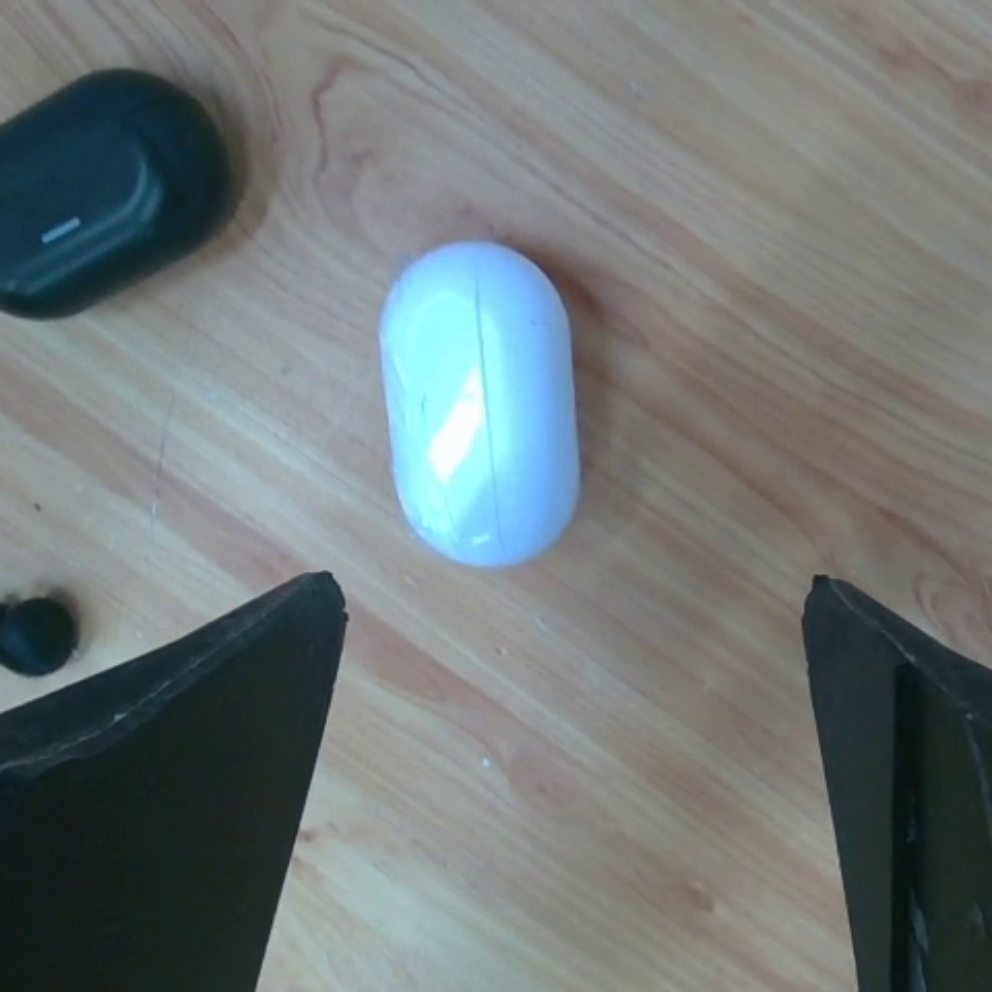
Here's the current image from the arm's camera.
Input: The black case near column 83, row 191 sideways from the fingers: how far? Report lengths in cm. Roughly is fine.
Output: Approximately 10 centimetres to the left.
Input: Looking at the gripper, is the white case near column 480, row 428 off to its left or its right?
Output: Left, as far as I can tell.
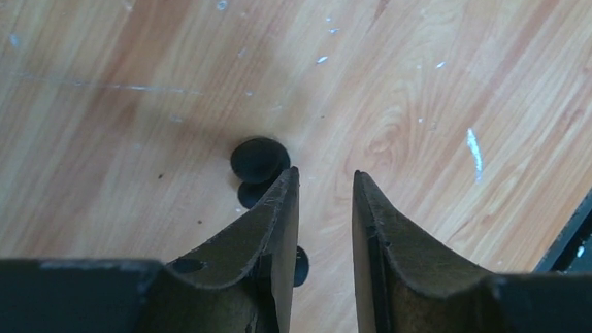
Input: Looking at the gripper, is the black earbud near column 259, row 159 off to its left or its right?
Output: Left, as far as I can tell.
